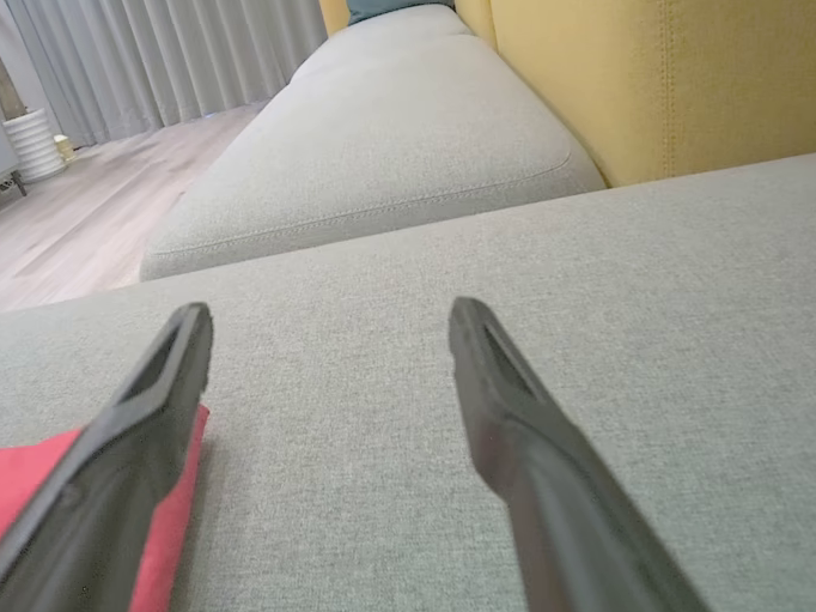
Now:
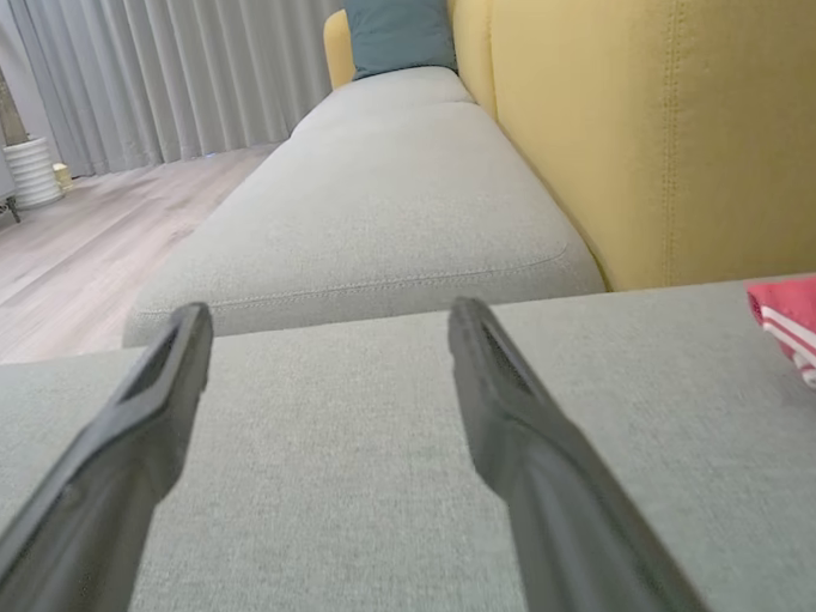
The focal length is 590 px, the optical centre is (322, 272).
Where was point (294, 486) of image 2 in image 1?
[314, 367]
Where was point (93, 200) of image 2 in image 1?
[97, 169]
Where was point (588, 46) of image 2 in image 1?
out of view
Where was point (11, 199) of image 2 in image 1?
[15, 173]
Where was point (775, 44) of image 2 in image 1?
out of view
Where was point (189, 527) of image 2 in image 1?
[218, 409]
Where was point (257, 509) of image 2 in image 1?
[280, 388]
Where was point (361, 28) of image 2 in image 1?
out of view
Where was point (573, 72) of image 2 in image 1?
out of view
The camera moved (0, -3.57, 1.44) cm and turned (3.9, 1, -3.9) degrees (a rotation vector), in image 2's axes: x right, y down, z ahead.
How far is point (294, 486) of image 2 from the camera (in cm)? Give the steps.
Same point in image 1: (314, 367)
Lens distortion: small
With the camera's turn undone = (314, 367) rotated by (-3.9, -1, 3.9) degrees = (296, 408)
Parallax in y = 408 − 486 = -78 px
Pixels from centre = 408 − 272 = 136 px
Depth = (focal length × move down − pixels from centre × move ahead) ÷ parallax = (590 × (-3.57) − 136 × 1.44) ÷ (-78) = (-2106.3 − 195.84) ÷ (-78) = -2302.14 ÷ (-78) = 29.5 cm
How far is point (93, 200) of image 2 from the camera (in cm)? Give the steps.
Same point in image 1: (97, 169)
Lens distortion: small
With the camera's turn undone = (97, 169) rotated by (-3.9, -1, 3.9) degrees = (94, 194)
Parallax in y = 194 − 200 = -6 px, too small to triangulate
Estimated depth ≈ 326.6 cm
